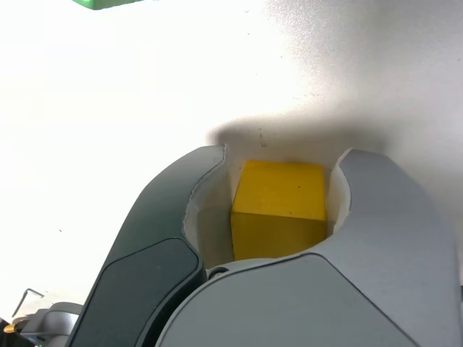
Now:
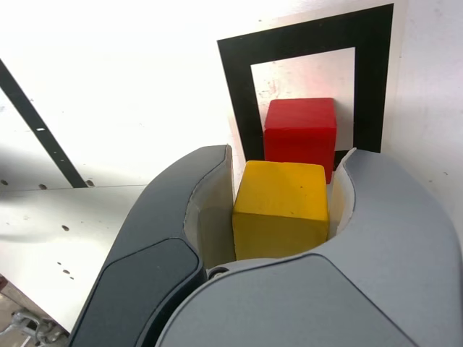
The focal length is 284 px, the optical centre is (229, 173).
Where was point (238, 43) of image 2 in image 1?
hidden
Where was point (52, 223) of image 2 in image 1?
out of view
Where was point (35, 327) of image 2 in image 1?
out of view
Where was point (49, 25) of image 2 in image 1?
hidden
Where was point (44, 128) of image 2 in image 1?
hidden
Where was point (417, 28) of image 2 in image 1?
out of view
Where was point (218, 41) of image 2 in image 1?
hidden
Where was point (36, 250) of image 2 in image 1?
out of view
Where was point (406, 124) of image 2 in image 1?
out of view
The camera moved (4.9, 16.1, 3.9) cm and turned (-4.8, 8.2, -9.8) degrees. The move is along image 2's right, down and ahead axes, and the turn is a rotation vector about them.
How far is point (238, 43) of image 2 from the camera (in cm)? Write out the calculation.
In image 1: hidden, so can't triangulate
Depth ≈ 17.2 cm
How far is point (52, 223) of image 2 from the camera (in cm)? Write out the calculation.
In image 1: out of view, so can't triangulate
Depth ≈ 34.4 cm
